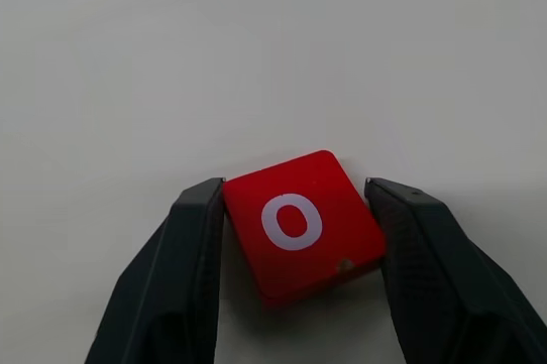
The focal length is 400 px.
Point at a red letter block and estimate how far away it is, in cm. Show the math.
Position in the image: (303, 225)
Endpoints: (242, 248), (363, 200)
Span in pixels = √((363 - 242)² + (248 - 200)²) = 130 px
Physical span ≈ 3.1 cm
Depth = focal length × physical span / span in pixels = 400 × 3.1 / 130 = 9.5 cm
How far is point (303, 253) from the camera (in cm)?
9.0
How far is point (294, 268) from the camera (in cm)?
8.9
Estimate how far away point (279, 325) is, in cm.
9.4
